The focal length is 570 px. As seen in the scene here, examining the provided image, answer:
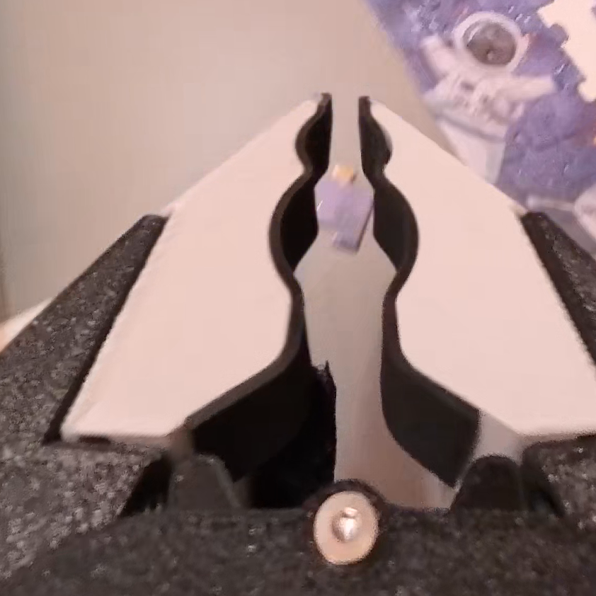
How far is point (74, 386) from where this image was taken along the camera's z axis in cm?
7.5

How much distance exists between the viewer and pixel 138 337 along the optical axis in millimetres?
80

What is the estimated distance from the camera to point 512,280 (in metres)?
0.08

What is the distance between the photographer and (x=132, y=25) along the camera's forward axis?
0.823ft

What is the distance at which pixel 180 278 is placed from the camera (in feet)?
0.28

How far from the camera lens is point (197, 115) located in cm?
24.1

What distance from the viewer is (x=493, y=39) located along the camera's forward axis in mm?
230
